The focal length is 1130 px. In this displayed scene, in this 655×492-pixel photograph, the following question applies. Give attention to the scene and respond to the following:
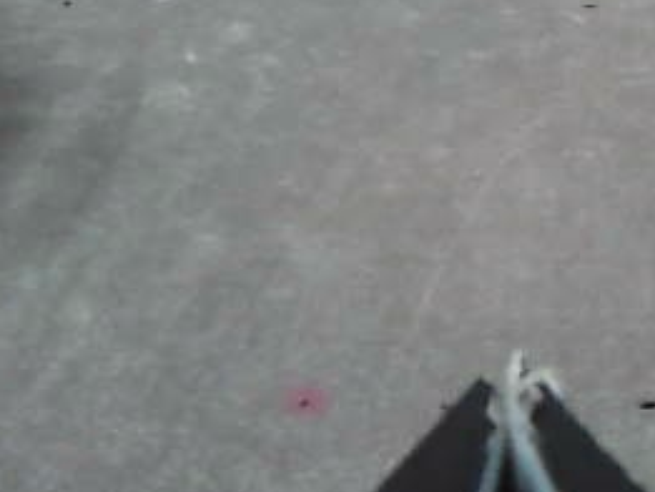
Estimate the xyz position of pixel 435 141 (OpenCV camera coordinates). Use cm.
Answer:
(3.7, -3.6, 39.3)

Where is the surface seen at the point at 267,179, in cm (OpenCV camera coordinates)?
(-2.0, -2.2, 38.2)

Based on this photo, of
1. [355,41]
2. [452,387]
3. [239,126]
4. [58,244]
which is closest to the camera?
[452,387]

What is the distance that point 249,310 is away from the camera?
0.330 metres

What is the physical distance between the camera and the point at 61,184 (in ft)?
1.277

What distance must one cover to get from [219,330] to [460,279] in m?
0.070

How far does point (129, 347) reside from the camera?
32.2 cm

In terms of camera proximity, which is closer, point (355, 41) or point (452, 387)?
point (452, 387)

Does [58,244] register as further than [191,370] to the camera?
Yes

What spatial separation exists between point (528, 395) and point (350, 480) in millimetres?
159

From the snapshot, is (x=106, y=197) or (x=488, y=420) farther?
(x=106, y=197)

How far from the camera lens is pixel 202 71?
1.460 ft

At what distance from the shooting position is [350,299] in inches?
12.97

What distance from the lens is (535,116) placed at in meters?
0.402

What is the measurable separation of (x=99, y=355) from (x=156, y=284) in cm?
3.1

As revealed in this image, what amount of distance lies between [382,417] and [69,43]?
24.7 cm

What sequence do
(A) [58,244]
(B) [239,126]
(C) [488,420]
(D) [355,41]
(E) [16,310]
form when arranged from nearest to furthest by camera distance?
(C) [488,420] → (E) [16,310] → (A) [58,244] → (B) [239,126] → (D) [355,41]

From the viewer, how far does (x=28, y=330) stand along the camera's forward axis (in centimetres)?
33.1

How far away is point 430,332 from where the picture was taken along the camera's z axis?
0.315 metres

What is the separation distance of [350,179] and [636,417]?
0.136 m

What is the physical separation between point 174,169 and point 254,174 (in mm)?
27

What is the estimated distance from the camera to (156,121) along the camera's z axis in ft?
1.369

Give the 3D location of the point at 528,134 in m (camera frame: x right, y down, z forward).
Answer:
(0.070, -0.039, 0.393)
